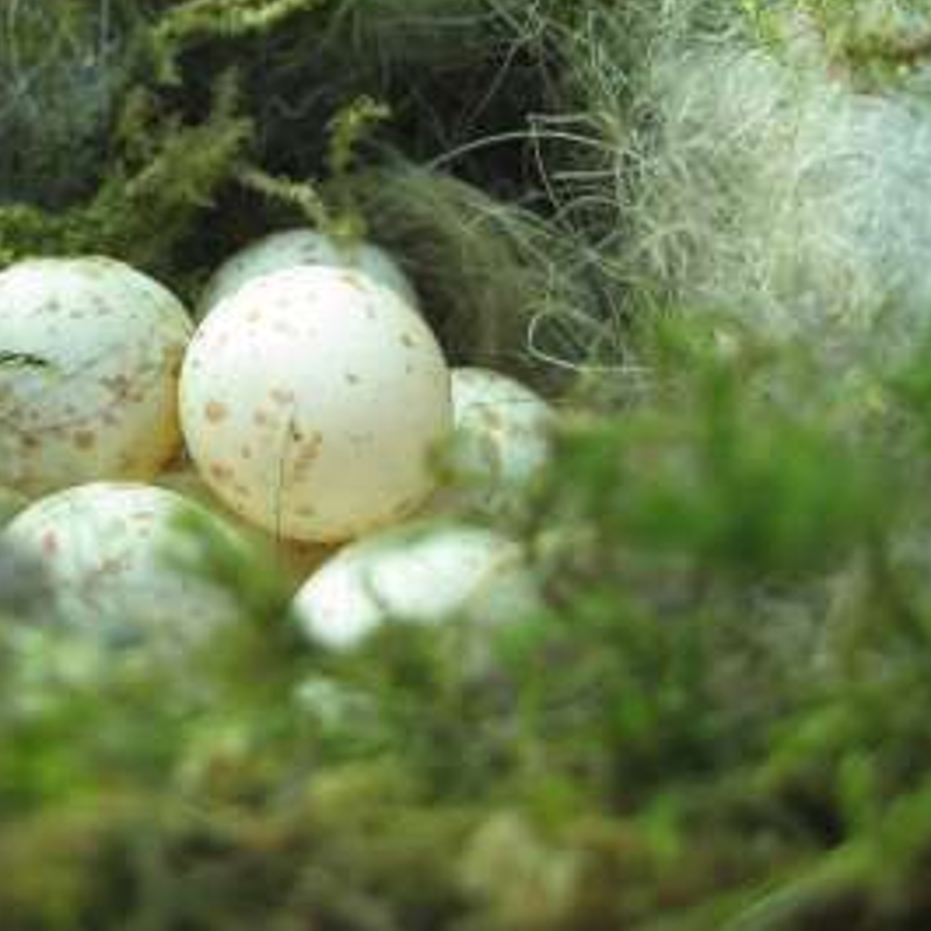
| the egg located at x=316, y=404 camera depth (inches) | 5.7 |
| the surface at x=78, y=460 ↔ the egg located at x=316, y=404 distance (inches) | 0.5 |
| depth reading for the cluster of eggs located at x=246, y=428 (inches) | 5.7 |
| the surface at x=78, y=460 depth estimate (inches) | 6.0 |
| the surface at x=589, y=306 to the cluster of eggs located at x=246, y=428 straight line (inches) | 1.0 |
